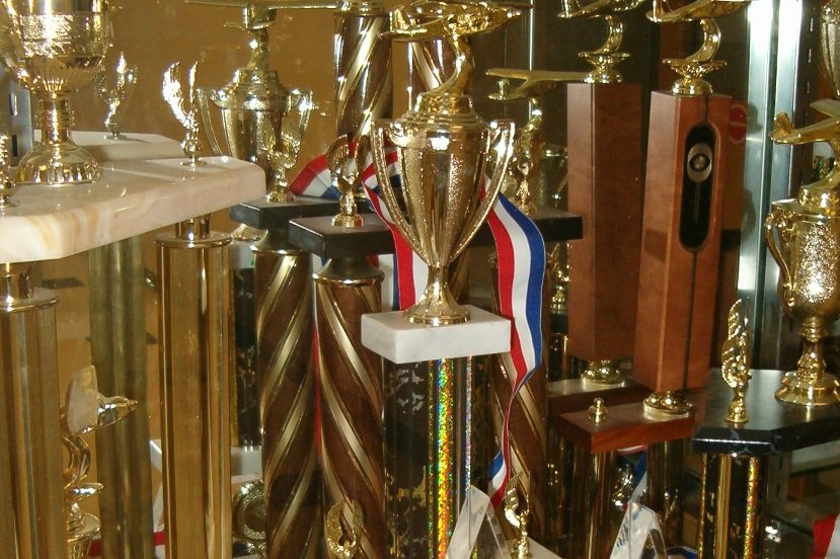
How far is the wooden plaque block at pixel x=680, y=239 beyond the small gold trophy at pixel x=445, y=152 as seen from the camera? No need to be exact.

0.2 m

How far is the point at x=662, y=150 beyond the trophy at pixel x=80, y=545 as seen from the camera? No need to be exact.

0.2 m

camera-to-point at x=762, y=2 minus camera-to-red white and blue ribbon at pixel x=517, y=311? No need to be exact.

0.3 m

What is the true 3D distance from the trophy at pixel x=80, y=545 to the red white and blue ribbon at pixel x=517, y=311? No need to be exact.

0.3 m

